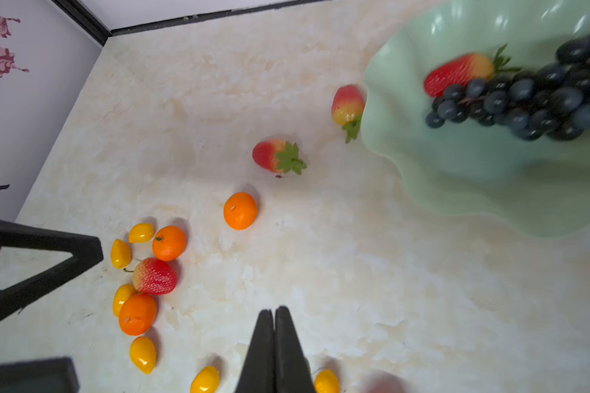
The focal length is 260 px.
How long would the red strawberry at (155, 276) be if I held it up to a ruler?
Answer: 0.057 meters.
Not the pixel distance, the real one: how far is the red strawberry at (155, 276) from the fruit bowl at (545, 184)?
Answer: 0.407 meters.
